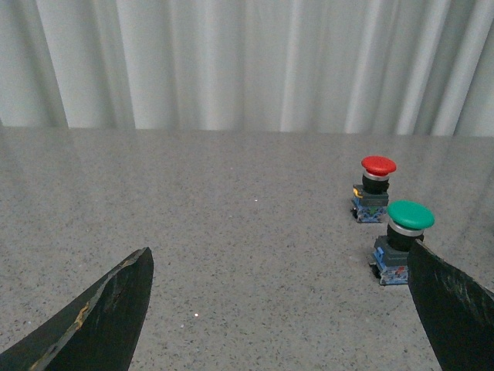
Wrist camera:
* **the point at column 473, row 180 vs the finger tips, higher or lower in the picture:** higher
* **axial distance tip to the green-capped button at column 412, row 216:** 12.9 cm
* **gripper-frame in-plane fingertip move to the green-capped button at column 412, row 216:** 12.7 cm right, 7.8 cm down
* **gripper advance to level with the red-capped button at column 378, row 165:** 23.2 cm
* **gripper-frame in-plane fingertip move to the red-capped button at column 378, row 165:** 13.8 cm right, 8.1 cm down
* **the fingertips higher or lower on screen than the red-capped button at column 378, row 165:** lower
